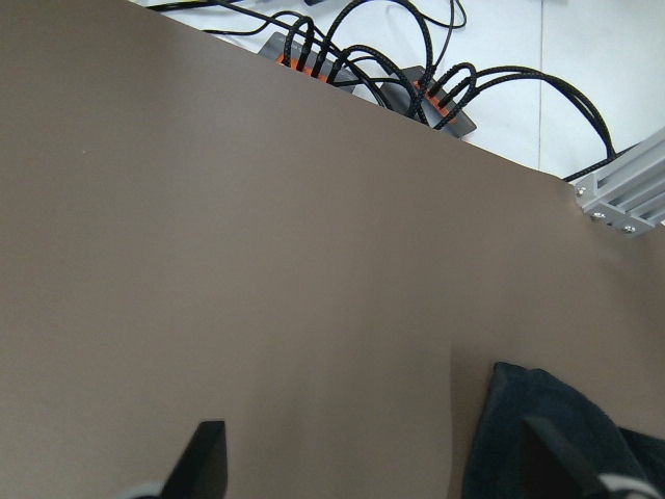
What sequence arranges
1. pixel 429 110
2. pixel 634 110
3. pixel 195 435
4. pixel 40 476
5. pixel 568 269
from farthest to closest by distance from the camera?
1. pixel 634 110
2. pixel 429 110
3. pixel 568 269
4. pixel 40 476
5. pixel 195 435

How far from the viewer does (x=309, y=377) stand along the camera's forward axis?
28.7 cm

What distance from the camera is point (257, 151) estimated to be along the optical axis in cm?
33.9

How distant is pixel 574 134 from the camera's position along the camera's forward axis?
1.886 ft

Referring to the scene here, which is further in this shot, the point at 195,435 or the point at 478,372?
the point at 478,372

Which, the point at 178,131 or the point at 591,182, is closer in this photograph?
the point at 178,131

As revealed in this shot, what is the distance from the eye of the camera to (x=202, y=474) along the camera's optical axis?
122 mm

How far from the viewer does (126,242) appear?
28.4 centimetres

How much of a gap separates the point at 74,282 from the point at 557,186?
15.20 inches

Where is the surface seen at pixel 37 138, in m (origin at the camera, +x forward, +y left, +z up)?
(0.289, 0.177, 0.068)

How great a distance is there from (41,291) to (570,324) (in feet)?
1.182

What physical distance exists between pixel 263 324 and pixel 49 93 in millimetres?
198

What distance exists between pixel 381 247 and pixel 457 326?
0.250ft

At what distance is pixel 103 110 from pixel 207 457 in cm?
26.0

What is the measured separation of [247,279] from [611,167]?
31.7 centimetres

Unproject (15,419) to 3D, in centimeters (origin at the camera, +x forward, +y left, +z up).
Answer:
(22.9, 15.1, -8.0)

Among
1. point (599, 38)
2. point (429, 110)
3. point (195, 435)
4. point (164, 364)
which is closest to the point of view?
point (195, 435)

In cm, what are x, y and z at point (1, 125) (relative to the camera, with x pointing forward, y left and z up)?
(28.5, 19.6, 7.5)

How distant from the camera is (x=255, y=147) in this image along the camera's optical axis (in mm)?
339

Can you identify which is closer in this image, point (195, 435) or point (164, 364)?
point (195, 435)

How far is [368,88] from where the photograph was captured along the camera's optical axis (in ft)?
1.487

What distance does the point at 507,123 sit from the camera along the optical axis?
0.542m

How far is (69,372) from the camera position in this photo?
24.6 cm
